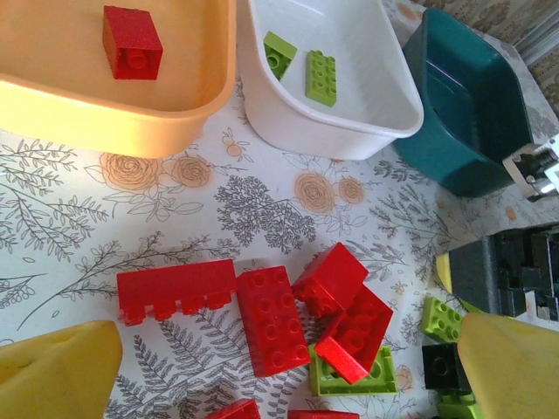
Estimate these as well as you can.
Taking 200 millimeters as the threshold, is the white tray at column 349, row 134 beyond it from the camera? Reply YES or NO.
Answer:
YES
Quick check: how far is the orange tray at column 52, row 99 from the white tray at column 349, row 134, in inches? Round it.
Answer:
8 inches
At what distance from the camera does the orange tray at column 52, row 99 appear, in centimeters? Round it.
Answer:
17 centimeters
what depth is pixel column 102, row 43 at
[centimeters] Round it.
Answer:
26 centimeters
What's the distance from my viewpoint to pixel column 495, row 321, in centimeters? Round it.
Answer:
8 centimeters
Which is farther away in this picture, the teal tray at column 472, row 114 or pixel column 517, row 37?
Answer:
pixel column 517, row 37
